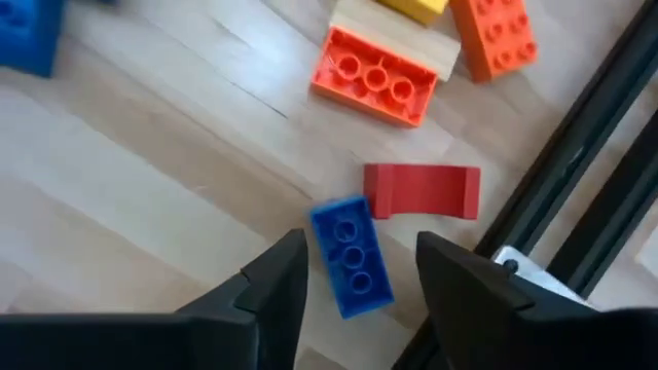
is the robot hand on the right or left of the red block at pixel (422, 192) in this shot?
Left.
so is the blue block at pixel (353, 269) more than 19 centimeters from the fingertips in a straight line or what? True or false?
False.
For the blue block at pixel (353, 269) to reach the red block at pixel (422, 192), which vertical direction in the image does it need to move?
Up.
